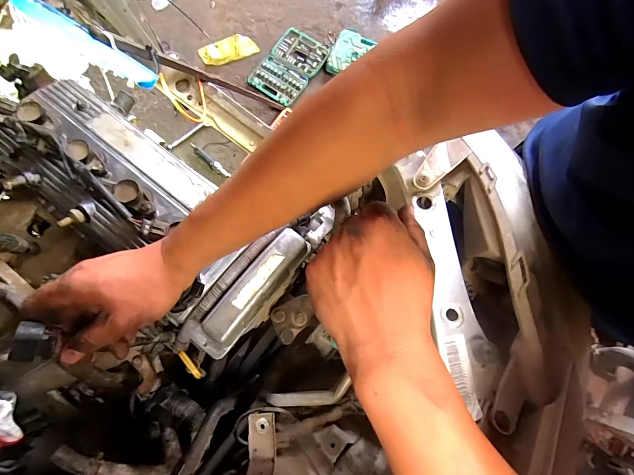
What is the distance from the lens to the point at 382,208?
267mm

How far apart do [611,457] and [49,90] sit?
1924 mm

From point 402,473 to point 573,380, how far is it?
21.2 cm

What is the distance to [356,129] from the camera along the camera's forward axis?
261 millimetres

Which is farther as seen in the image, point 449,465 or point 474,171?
point 474,171

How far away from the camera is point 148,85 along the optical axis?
688mm

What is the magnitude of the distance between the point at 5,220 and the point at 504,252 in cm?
67.2

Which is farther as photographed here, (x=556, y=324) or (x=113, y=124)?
(x=113, y=124)

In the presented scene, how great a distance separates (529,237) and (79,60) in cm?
101.8

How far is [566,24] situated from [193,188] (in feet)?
1.35

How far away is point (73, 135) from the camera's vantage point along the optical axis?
0.45m

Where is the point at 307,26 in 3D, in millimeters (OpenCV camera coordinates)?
(-51, -1125, 1697)

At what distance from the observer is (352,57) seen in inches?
62.38

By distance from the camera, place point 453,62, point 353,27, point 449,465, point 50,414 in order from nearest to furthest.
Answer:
point 449,465
point 453,62
point 50,414
point 353,27

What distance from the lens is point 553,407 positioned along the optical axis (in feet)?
0.96

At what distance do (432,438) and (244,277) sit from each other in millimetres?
271

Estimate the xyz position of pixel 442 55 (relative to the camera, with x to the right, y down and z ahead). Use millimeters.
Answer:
(88, -128, 223)

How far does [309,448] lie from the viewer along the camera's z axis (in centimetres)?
43.4

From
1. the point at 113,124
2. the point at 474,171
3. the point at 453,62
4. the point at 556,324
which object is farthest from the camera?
the point at 113,124

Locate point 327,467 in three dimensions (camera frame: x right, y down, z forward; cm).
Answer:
(1.4, 29.8, 41.2)

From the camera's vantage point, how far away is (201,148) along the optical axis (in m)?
1.46

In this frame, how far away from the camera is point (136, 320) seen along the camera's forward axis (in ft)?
0.96

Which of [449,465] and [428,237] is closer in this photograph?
[449,465]
